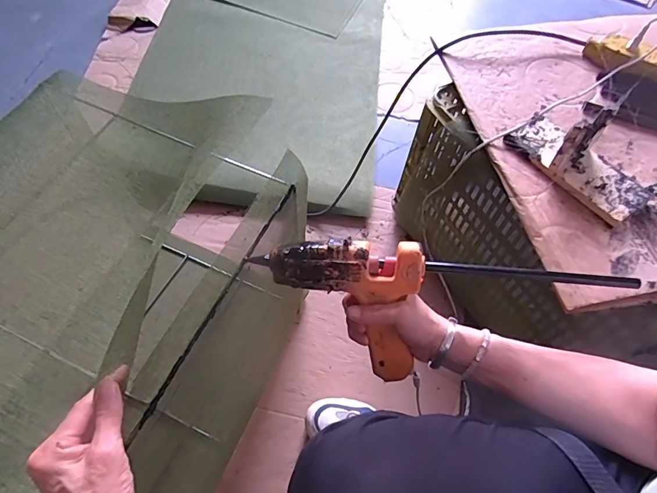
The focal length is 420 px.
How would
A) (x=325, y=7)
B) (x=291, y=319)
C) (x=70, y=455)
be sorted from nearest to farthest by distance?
(x=70, y=455) < (x=291, y=319) < (x=325, y=7)

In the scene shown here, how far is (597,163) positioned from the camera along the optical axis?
60.9cm

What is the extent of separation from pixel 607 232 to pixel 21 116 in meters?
0.781

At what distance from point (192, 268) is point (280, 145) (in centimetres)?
38.0

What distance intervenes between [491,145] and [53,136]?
0.606 metres

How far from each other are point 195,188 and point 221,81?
84.2cm

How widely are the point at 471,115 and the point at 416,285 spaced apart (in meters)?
0.385

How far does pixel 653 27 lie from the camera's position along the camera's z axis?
26.81 inches

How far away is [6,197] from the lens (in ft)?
1.591

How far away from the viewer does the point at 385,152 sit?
108.1cm

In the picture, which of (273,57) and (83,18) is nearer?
(273,57)

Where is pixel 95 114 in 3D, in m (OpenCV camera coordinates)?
(-0.309, -0.175, 0.561)

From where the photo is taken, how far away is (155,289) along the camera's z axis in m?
0.842

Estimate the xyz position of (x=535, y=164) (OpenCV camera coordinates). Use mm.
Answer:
(301, -120, 613)

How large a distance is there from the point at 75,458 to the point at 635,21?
1073 mm

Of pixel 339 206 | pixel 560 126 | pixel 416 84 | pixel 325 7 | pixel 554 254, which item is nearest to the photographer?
pixel 554 254

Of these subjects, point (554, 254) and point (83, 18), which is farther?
point (83, 18)

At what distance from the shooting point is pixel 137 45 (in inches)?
49.29

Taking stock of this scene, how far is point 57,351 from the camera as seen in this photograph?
40.4 cm

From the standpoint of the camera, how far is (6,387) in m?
0.386

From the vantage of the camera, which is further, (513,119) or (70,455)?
(513,119)

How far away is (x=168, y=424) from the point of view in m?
0.691

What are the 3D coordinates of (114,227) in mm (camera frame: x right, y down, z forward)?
(-243, -22, 478)
